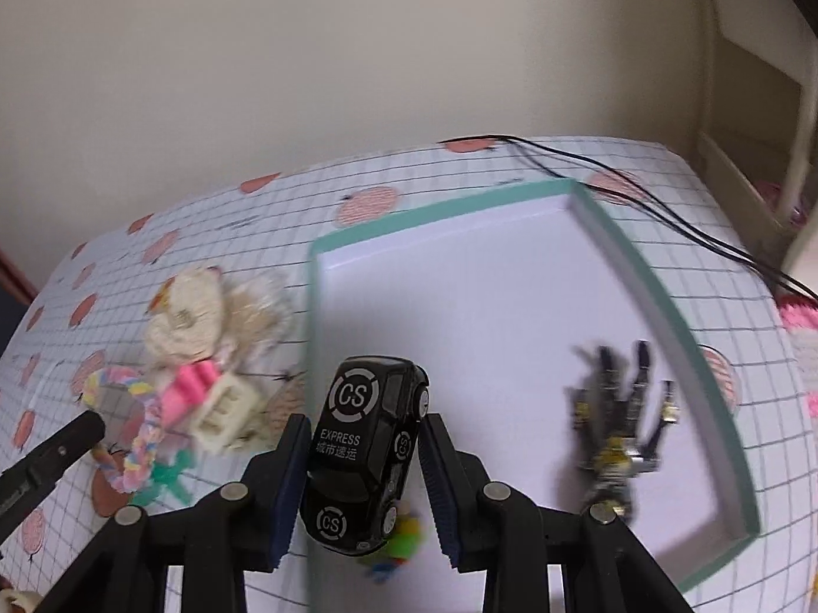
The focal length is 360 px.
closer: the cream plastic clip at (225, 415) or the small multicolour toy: the small multicolour toy
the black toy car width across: 3 centimetres
